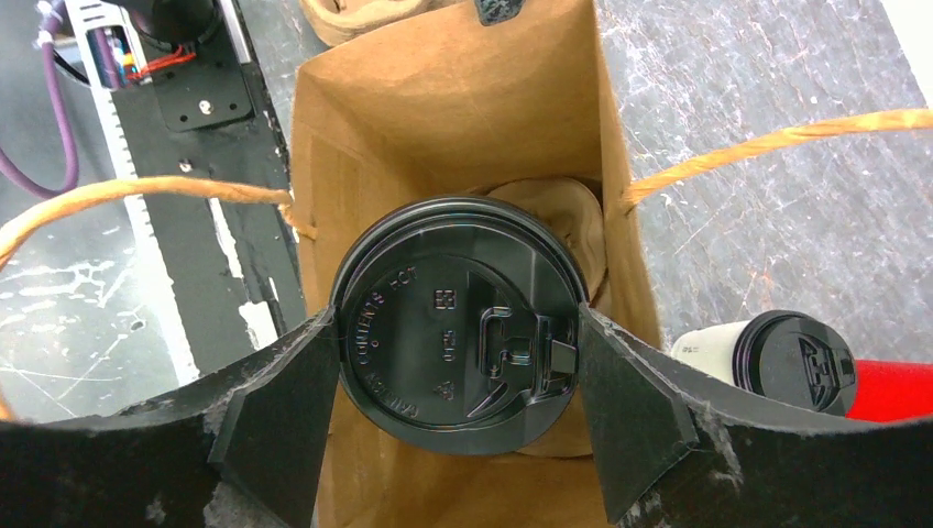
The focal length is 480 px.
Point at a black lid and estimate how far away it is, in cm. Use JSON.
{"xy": [461, 288], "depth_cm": 14.4}
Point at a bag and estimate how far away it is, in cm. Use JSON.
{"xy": [451, 105], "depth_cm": 23.0}
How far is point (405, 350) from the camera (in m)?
0.147
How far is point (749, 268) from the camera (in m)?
0.480
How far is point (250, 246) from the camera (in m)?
0.396
